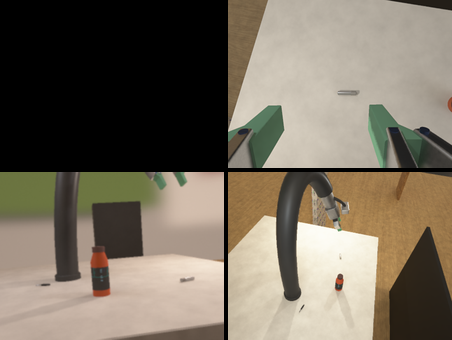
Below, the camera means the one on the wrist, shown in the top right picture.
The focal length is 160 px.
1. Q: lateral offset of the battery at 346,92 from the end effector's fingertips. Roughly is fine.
Right by 3 cm
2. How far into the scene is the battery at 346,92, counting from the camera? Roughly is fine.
37 cm
